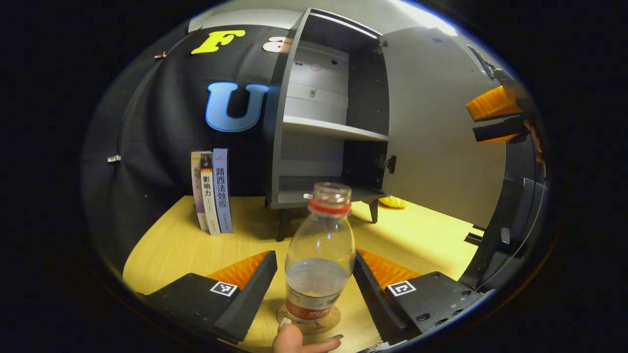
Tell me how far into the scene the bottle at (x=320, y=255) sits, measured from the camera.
Roughly 10.5 centimetres.

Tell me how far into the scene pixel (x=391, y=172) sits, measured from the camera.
Roughly 45.4 centimetres.

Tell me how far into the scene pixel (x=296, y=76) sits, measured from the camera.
Roughly 55.4 centimetres.

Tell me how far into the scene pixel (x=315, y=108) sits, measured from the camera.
Roughly 62.1 centimetres.

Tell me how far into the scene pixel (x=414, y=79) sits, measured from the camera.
Roughly 32.1 centimetres.

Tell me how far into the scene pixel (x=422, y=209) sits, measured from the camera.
Roughly 67.4 centimetres.

